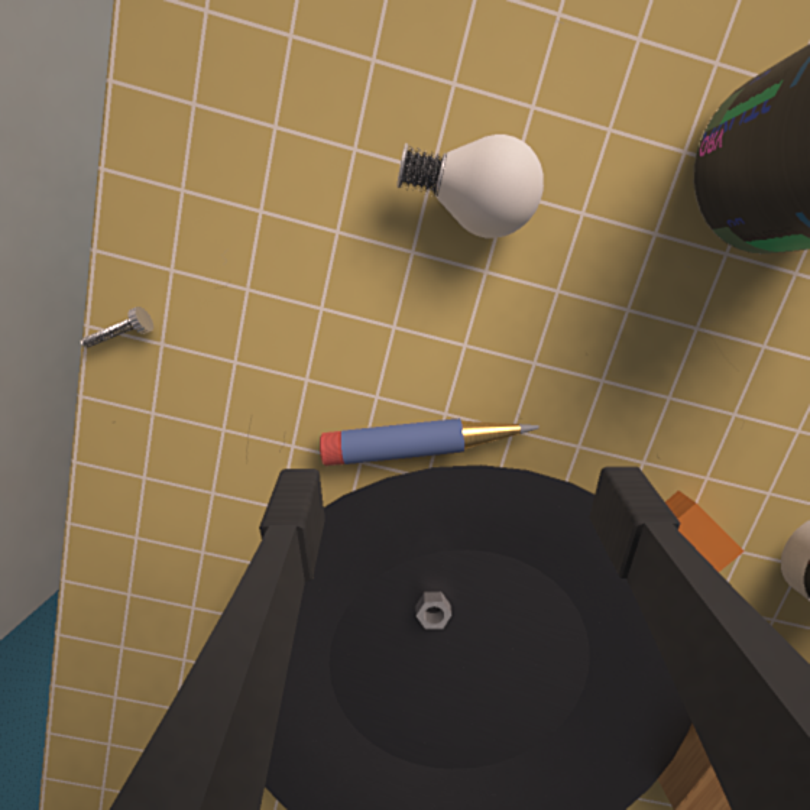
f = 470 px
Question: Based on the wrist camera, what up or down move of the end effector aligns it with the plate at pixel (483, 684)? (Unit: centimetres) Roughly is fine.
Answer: down: 20 cm

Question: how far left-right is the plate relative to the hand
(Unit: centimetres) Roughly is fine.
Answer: right: 3 cm

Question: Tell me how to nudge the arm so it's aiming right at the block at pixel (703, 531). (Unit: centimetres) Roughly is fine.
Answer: right: 14 cm, down: 9 cm

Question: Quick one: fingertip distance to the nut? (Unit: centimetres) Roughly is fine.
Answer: about 17 cm

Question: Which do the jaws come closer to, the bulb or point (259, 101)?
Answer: the bulb

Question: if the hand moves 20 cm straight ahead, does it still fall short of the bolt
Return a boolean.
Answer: false

